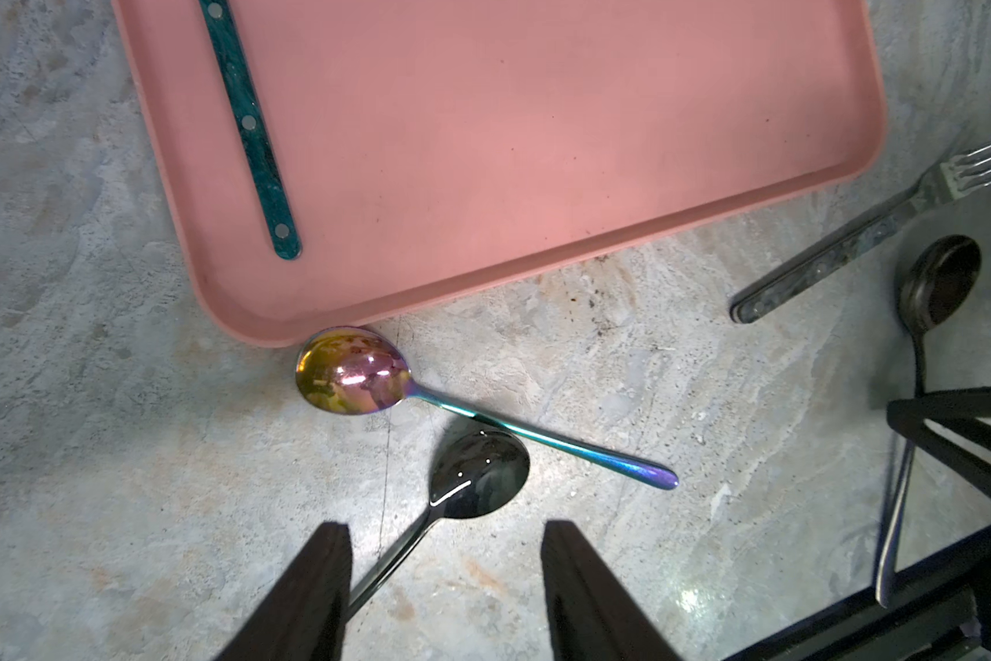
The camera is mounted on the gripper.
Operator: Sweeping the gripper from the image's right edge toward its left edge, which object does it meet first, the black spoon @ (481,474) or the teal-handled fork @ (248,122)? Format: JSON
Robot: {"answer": "the black spoon"}
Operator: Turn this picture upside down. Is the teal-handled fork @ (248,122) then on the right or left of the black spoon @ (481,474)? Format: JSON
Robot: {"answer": "right"}
